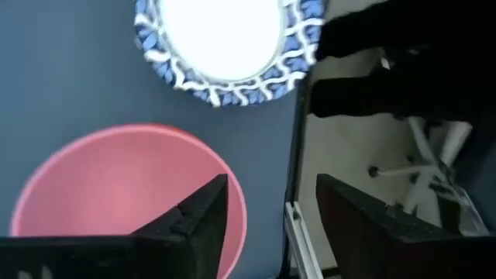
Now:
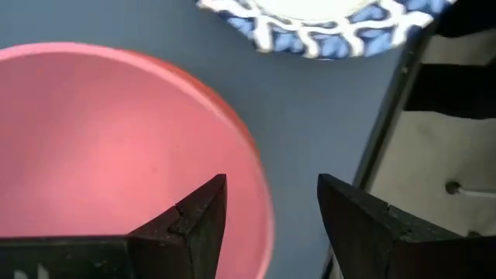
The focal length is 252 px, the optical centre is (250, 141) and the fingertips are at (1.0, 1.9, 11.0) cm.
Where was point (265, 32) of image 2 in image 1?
[215, 96]
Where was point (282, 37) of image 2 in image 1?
[225, 97]
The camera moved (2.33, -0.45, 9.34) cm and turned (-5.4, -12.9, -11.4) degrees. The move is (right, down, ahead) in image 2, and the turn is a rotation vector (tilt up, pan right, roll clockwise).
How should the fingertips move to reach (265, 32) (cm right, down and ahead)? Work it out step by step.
In image 1: (215, 96)
Lens distortion: small
With the camera's turn undone = (215, 96) rotated by (5.4, 12.9, 11.4) degrees = (284, 71)
Shift in y = 71 − 32 = 39 px
Pixels from centre = 71 − 141 = -70 px
Depth = (focal length × move down − pixels from centre × move ahead) / shift = (252 × (-0.45) − (-70) × 9.34) / 39 = (-113.4 − (-653.8)) / 39 = 540.4 / 39 = 13.9 cm
Right of the camera = (x − centre x) × depth / focal length = (265 − 250) × 13.9 / 252 = 0.8 cm
Down from the camera = (y − centre y) × depth / focal length = (32 − 141) × 13.9 / 252 = -6.0 cm
Offset = (right, down, depth) − fingertips = (0.8, -6.0, 13.9) − (1.0, 1.9, 11.0) = (-0.2, -7.9, 2.9) cm
If I closed now, would that point be between the fingertips? no
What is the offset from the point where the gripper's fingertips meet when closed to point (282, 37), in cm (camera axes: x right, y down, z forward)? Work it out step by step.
In image 1: (225, 97)
Lens distortion: small
With the camera's turn undone = (225, 97) rotated by (5.4, 12.9, 11.4) degrees = (294, 73)
Shift in y = 73 − 37 = 36 px
Pixels from centre = 73 − 141 = -68 px
Depth = (focal length × move down − pixels from centre × move ahead) / shift = (252 × (-0.45) − (-68) × 9.34) / 36 = (-113.4 − (-635.12)) / 36 = 521.72 / 36 = 14.5 cm
Right of the camera = (x − centre x) × depth / focal length = (282 − 250) × 14.5 / 252 = 1.8 cm
Down from the camera = (y − centre y) × depth / focal length = (37 − 141) × 14.5 / 252 = -6.0 cm
Offset = (right, down, depth) − fingertips = (1.8, -6.0, 14.5) − (1.0, 1.9, 11.0) = (0.8, -7.9, 3.5) cm
If I closed now, would that point be between the fingertips? no
